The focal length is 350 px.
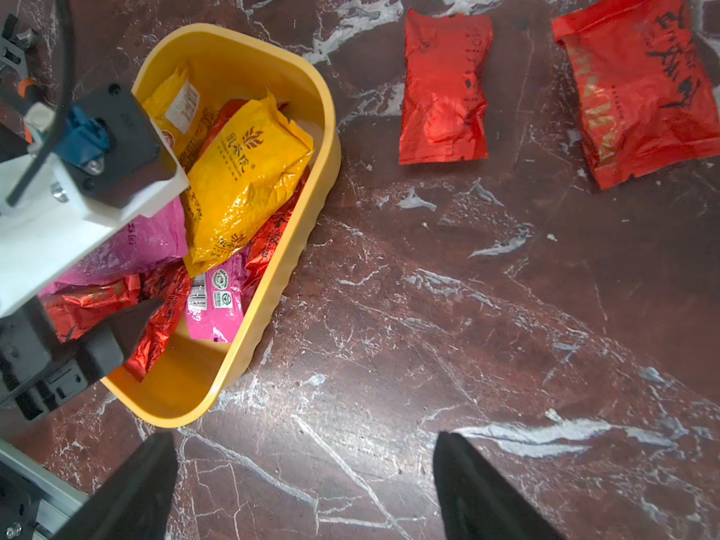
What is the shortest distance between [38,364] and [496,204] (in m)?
0.265

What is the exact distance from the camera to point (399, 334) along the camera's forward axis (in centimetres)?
25.8

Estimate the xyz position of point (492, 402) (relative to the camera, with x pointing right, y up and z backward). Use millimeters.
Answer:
(82, -78, -247)

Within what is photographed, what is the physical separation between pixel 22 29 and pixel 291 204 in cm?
44.0

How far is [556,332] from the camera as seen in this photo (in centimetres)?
24.1

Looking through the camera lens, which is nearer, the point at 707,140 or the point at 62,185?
the point at 62,185

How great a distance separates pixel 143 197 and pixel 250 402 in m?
0.196

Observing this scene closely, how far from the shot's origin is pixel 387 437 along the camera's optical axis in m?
0.259

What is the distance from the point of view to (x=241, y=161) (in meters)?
0.192

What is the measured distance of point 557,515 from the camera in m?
0.240

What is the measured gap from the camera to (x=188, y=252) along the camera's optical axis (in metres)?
0.205

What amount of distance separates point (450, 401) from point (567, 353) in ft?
0.245

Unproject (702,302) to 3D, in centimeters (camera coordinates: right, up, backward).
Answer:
(18.4, -1.6, -22.9)

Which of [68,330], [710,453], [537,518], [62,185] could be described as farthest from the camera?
[710,453]

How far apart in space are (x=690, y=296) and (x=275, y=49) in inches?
10.77

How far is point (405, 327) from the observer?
258mm

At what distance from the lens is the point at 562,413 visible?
24.0 centimetres

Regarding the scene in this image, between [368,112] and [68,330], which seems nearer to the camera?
[68,330]

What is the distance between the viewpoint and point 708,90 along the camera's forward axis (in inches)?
8.01

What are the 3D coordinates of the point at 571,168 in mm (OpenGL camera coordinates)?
(129, 60, -241)

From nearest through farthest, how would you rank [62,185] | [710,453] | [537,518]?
[537,518] → [62,185] → [710,453]

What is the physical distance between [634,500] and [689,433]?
4.5cm

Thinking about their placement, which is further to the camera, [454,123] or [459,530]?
[454,123]
